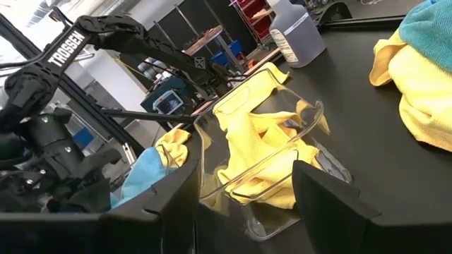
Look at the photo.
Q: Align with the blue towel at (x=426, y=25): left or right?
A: Right.
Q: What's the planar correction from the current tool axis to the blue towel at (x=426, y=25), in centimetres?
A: Right 24.5 centimetres, up 7.8 centimetres.
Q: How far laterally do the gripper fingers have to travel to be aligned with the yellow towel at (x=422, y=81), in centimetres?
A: Right 21.9 centimetres.
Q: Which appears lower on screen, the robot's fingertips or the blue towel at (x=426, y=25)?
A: The robot's fingertips.
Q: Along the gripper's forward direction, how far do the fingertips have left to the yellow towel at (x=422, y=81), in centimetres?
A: 17.2 centimetres.
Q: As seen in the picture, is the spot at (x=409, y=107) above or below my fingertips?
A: Above.
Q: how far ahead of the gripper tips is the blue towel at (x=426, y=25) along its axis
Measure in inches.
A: 8.7 inches.
